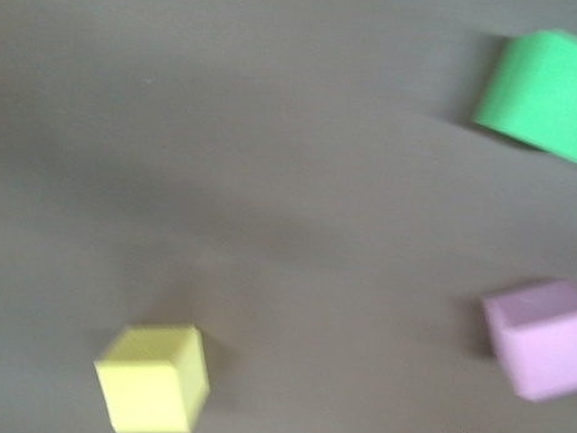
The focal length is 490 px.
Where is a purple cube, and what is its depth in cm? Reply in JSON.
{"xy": [551, 334], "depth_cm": 34.6}
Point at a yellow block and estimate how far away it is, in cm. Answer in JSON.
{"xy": [152, 373], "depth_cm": 35.5}
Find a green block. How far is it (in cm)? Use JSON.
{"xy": [560, 96], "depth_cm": 28.9}
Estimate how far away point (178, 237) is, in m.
0.381
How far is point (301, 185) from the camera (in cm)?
36.6
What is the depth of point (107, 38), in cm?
33.3
